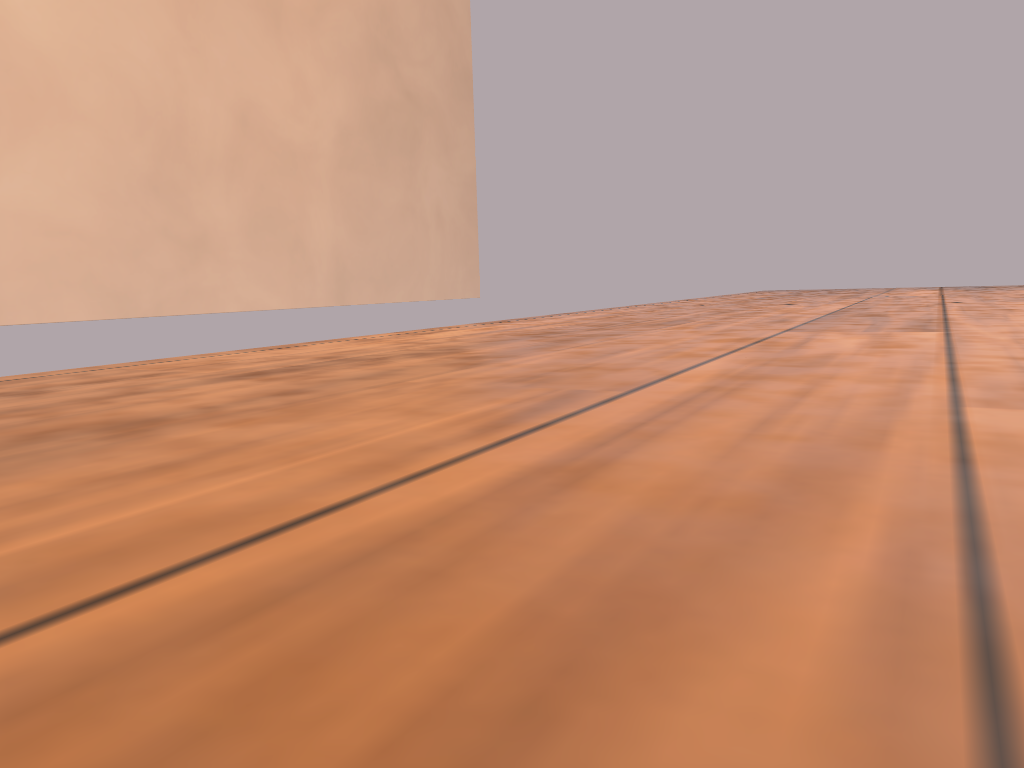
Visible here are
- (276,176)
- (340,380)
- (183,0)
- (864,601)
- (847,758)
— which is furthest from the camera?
(276,176)

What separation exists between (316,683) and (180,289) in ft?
6.081

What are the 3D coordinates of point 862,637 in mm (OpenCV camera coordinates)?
(50, 36, 109)

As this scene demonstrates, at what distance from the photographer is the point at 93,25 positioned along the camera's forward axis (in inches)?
61.95

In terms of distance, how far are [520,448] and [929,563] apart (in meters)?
0.127

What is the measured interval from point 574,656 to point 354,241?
229.4 cm

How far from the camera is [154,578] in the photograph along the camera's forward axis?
0.140 m

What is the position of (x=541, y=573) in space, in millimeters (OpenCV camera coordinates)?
(5, 34, 137)

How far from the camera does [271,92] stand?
78.54 inches

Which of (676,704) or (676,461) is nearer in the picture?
(676,704)

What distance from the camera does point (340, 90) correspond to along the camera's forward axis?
2.221 m

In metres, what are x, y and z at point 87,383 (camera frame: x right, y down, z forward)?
(-0.252, 0.000, 0.454)

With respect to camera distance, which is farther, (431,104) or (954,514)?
(431,104)

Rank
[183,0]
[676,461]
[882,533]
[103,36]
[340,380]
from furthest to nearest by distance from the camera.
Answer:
[183,0]
[103,36]
[340,380]
[676,461]
[882,533]

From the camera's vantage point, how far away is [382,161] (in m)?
2.400

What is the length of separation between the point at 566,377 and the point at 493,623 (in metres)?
0.303

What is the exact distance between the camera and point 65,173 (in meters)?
1.535

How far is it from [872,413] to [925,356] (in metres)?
0.220

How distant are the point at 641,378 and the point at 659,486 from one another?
21.4cm

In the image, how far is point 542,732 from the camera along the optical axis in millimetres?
88

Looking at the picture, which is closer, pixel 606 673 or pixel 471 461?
pixel 606 673

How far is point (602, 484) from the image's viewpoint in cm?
19.5

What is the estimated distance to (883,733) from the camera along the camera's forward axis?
86 millimetres
